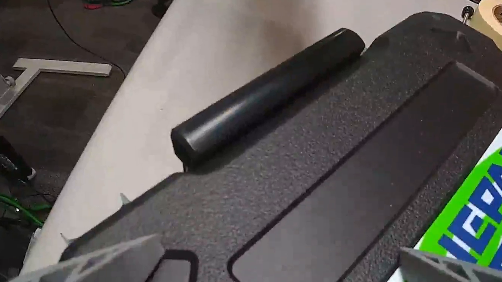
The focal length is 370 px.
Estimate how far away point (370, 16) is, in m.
0.41
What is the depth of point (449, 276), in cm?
8.6
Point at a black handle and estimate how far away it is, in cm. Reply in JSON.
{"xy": [232, 116], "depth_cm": 14.5}
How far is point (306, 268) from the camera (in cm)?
11.0
